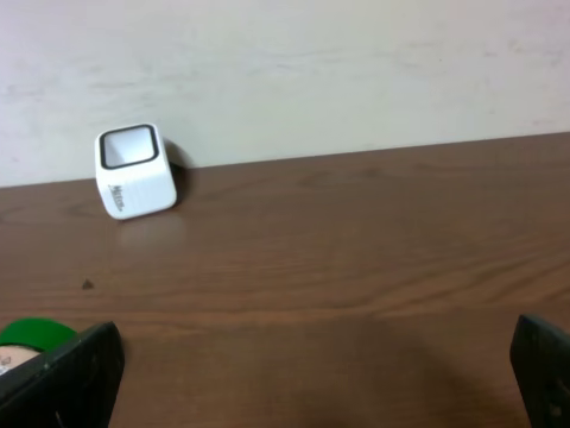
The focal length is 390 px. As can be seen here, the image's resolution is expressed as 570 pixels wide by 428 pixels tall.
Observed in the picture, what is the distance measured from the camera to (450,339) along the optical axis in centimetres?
27.7

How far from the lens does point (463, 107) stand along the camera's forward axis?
1.813ft

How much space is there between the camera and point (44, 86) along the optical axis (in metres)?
0.566

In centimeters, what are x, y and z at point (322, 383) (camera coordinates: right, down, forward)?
(2.6, 11.6, 26.4)

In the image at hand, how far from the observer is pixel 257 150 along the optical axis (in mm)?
604

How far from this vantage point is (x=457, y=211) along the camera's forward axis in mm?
418

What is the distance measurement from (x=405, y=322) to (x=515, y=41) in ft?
1.450

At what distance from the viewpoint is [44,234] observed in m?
0.500

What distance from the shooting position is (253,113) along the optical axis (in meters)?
0.573

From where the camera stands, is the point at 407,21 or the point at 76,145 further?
the point at 76,145

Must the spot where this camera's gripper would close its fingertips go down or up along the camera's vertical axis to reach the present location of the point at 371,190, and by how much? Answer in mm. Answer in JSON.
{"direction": "up", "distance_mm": 64}

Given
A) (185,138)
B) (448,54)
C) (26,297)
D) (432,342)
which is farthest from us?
(185,138)

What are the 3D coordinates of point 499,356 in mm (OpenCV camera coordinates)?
(151, 100, 259)

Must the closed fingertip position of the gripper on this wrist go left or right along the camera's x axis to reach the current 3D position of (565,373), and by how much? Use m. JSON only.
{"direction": "right", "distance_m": 0.049}

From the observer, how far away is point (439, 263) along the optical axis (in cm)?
34.9

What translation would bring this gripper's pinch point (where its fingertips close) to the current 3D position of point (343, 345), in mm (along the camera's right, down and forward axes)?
(38, 64, 193)

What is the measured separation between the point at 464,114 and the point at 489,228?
0.815 feet

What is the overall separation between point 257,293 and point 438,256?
17.5 centimetres

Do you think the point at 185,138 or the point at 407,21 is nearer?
the point at 407,21

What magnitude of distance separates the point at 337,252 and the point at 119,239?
0.261 meters

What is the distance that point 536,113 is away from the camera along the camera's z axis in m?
0.552

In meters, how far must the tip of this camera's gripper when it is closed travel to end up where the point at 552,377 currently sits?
0.053

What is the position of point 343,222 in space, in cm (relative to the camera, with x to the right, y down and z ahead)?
(6.7, 1.0, 43.0)

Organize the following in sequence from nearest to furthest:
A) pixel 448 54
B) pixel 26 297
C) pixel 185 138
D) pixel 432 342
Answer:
pixel 432 342
pixel 26 297
pixel 448 54
pixel 185 138

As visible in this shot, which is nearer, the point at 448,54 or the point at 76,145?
the point at 448,54

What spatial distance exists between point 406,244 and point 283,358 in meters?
0.173

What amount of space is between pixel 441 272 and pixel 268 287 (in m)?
0.157
